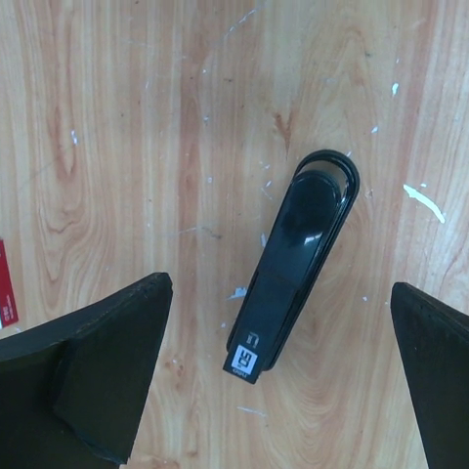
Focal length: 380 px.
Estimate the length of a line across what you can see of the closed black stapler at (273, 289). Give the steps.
Physical size ≈ 15.4 cm
Opposite edges: (233, 374), (340, 153)
Size in the image = √((340 - 233)² + (374 - 153)²) = 246 px
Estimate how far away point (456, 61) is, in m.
0.220
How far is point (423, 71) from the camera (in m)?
0.224
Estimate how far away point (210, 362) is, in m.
0.285
